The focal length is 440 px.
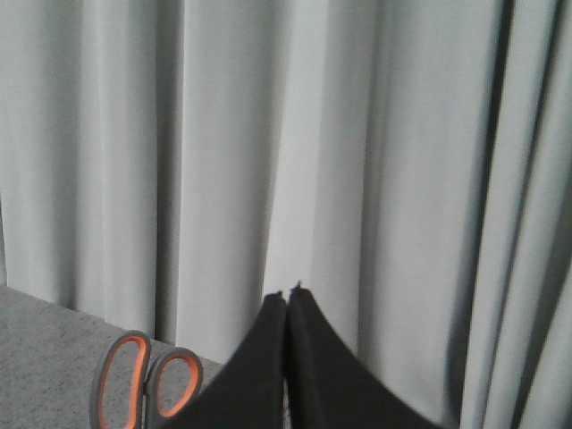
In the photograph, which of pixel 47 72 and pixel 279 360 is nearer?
pixel 279 360

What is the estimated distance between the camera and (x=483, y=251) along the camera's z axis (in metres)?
0.432

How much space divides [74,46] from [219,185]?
0.286 m

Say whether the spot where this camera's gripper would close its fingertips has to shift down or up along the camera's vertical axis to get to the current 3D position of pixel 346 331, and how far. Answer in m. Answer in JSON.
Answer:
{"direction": "down", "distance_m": 0.112}

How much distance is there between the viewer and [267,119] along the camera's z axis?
0.502 m

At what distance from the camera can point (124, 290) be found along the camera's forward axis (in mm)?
595

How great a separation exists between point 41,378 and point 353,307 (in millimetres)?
357

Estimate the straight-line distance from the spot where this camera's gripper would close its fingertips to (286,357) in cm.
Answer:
3.1

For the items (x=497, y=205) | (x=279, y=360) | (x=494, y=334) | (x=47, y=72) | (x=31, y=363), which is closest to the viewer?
(x=279, y=360)

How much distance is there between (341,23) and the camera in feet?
1.379

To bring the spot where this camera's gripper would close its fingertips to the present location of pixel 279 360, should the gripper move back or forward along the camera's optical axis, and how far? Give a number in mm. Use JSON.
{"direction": "back", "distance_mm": 39}

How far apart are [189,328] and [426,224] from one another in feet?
1.099

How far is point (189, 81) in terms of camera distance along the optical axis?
18.63 inches

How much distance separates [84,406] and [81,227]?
0.279 m

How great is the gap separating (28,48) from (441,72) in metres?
0.510

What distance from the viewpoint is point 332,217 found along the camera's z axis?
0.462 meters

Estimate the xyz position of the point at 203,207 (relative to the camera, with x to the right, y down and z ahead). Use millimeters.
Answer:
(-103, 3, 526)

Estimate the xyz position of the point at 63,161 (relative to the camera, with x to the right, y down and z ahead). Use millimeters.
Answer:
(-318, -62, 621)

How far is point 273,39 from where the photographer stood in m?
0.478

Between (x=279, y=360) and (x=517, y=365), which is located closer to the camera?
(x=279, y=360)

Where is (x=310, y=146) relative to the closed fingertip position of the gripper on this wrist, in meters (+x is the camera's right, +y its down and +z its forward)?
(0.021, -0.093, 0.336)

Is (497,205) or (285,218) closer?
(497,205)

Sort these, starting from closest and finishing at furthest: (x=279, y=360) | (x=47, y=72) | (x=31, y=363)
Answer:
(x=279, y=360), (x=31, y=363), (x=47, y=72)

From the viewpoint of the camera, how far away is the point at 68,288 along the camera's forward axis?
26.21 inches

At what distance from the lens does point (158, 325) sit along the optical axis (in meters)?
0.619

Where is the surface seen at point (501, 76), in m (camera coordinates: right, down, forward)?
(0.197, -0.119, 0.409)

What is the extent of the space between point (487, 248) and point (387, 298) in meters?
0.129
